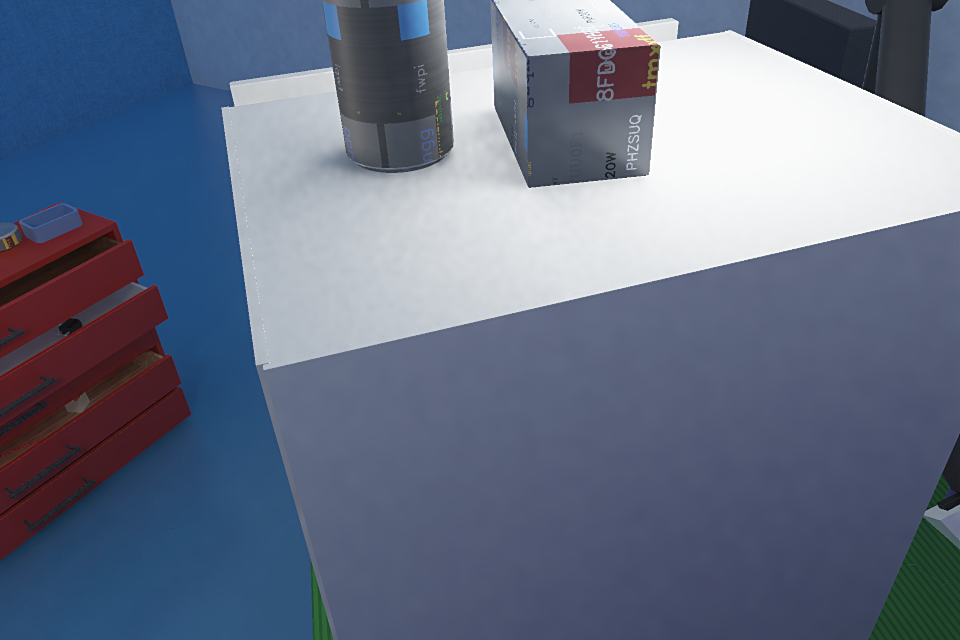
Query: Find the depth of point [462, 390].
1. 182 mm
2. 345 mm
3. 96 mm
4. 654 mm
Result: 2.
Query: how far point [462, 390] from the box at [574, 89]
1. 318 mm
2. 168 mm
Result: 2.
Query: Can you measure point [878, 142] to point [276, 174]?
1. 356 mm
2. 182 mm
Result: 1.
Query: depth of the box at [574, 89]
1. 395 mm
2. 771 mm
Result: 1.
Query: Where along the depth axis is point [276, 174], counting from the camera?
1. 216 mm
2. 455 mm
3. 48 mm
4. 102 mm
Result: 2.
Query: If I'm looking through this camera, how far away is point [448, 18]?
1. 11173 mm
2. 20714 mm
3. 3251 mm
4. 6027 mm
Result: 3.
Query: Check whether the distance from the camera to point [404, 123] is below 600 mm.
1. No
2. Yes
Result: 2.
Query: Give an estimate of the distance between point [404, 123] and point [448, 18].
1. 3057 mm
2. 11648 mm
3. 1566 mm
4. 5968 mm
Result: 1.
